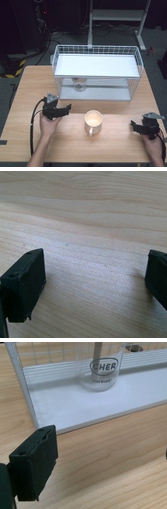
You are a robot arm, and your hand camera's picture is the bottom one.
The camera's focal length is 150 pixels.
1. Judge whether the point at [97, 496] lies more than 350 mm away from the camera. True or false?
false
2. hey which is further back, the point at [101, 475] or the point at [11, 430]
the point at [11, 430]
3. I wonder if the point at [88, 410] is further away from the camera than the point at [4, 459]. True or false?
true
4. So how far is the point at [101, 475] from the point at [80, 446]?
roughly 47 mm
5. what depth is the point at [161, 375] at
roughly 287 mm
